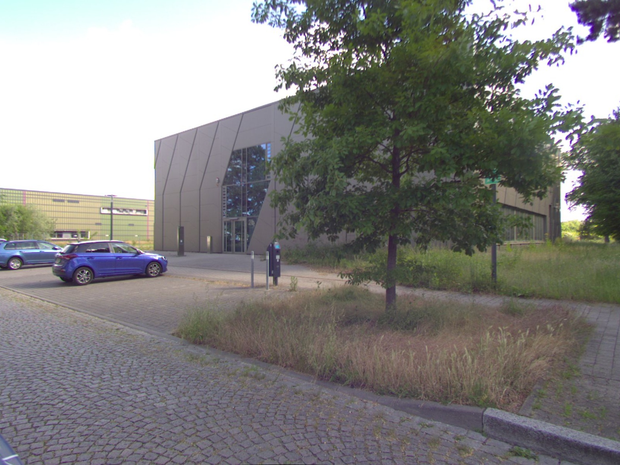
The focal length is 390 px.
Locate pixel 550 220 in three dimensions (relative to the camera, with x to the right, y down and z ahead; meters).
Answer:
(21.50, -1.06, 36.15)

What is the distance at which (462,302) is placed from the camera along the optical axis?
8243 mm

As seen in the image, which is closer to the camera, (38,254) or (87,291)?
(87,291)

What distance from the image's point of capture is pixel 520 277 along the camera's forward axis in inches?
424

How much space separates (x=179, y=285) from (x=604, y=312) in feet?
35.8

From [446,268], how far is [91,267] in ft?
38.1

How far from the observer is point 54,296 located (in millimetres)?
10549

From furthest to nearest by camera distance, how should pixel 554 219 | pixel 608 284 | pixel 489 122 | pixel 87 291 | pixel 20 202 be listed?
pixel 20 202
pixel 554 219
pixel 87 291
pixel 608 284
pixel 489 122

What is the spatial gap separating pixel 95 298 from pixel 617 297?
12.5 metres

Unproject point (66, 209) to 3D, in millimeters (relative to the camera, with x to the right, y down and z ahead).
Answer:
(-49966, -4536, 76166)

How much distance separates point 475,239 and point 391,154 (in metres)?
2.50

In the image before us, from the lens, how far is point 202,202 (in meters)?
29.9

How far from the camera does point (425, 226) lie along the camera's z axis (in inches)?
242

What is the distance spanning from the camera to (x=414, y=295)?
910 cm

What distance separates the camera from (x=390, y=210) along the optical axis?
541cm

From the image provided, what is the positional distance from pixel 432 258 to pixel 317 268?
5164mm

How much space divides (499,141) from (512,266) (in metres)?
8.28

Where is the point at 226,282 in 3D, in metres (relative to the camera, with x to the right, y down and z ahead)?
(-2.81, 1.62, 12.81)

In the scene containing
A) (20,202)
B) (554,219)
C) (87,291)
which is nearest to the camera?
(87,291)

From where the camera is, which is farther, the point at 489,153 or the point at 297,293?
the point at 297,293

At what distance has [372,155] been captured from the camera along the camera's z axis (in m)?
6.40

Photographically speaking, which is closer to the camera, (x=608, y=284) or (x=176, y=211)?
(x=608, y=284)

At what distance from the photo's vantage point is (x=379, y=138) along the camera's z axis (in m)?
5.26
